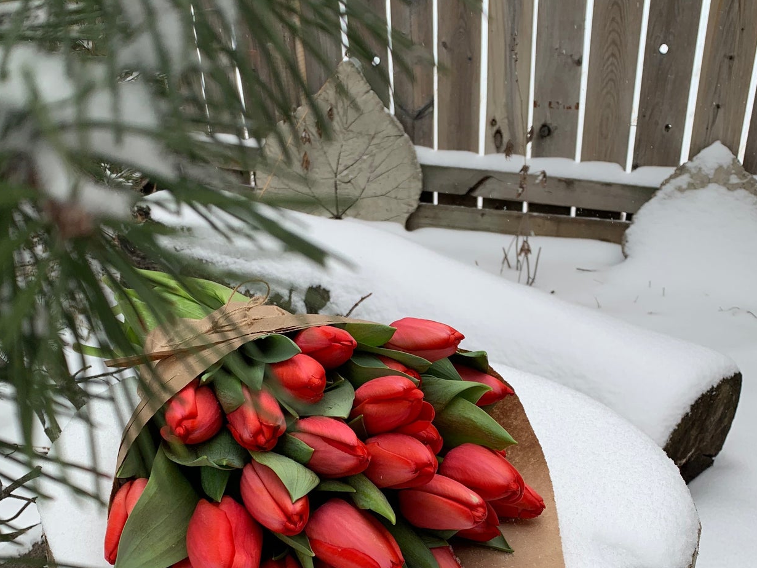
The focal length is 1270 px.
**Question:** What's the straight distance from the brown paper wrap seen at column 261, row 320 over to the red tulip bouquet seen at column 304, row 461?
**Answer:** approx. 9.6cm

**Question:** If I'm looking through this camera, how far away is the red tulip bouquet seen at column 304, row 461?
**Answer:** approx. 72.0cm

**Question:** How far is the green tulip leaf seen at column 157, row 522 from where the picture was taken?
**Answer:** approx. 71.4cm

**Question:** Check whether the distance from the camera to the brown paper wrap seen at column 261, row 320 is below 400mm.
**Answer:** no

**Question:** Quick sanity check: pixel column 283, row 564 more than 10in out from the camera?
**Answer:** yes

